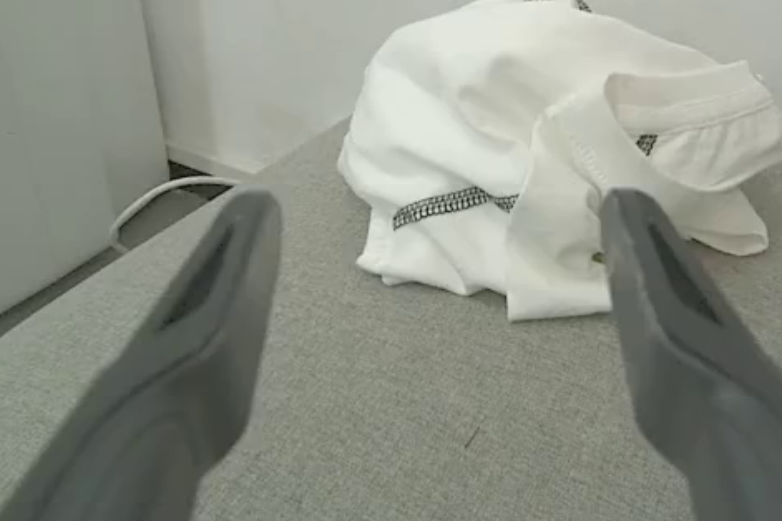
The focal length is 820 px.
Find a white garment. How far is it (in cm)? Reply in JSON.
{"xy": [537, 107], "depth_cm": 32.2}
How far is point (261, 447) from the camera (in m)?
0.279
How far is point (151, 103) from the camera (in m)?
1.125
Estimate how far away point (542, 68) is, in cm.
32.0
